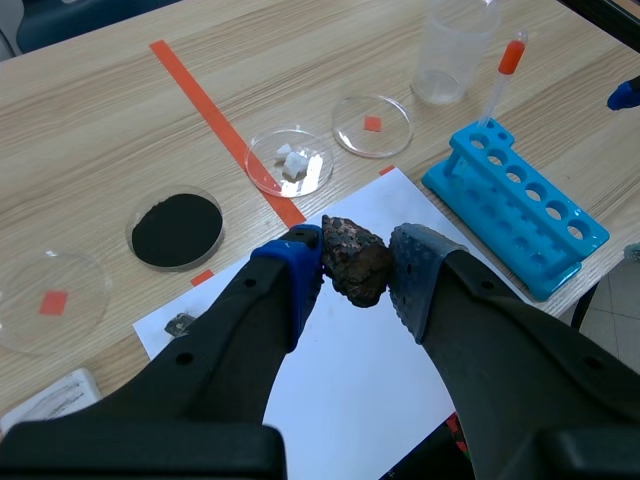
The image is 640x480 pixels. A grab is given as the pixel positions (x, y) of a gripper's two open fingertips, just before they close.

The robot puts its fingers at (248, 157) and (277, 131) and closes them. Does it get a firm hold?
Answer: No

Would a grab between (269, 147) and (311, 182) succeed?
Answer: Yes

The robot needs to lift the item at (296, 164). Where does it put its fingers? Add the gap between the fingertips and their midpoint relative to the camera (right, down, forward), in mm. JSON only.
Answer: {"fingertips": [[274, 177], [305, 151]], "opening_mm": 47, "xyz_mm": [-35, -86, 409]}

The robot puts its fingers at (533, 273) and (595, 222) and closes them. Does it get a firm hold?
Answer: No

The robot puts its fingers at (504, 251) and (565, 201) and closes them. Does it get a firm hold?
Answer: Yes

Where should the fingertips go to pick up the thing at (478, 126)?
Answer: [[483, 62], [572, 106]]

